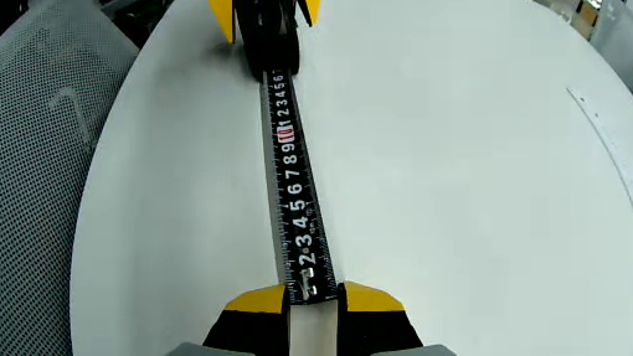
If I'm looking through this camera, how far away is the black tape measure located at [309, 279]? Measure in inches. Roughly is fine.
Its depth is about 5 inches.
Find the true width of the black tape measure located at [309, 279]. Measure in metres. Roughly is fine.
Approximately 0.02 metres.
